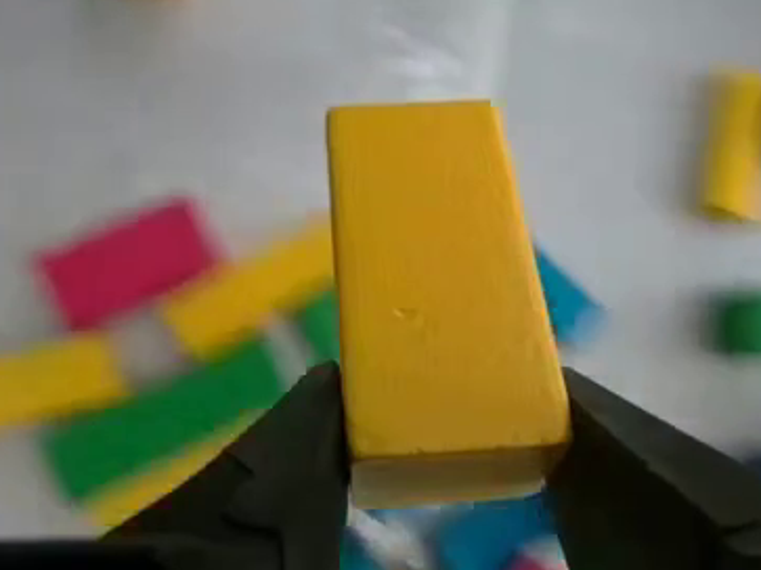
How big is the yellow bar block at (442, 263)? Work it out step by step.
Actual span ~ 6.3 cm
Edges: (428, 102), (464, 501)
Apparent span = sqrt((464 - 428)**2 + (501 - 102)**2) = 401 px
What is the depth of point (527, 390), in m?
0.089
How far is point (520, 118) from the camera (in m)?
0.326
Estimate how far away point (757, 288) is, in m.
0.340
